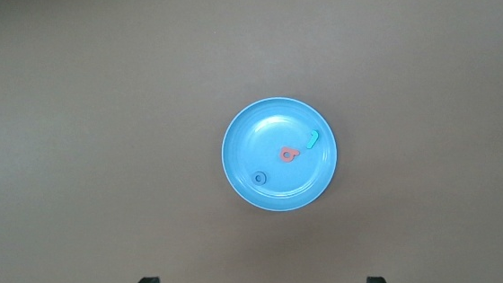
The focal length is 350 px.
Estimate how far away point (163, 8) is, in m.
0.60
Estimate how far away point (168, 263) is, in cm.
65.7
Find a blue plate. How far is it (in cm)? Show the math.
Pixel: (278, 145)
Edge pixels: (222, 154), (336, 154)
Size in pixels = 336 − 222 = 114 px
True size ≈ 19.7 cm
Distance = focal length × true size ÷ size in pixels = 350 × 19.7 ÷ 114 = 60.5 cm
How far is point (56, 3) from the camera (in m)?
0.60
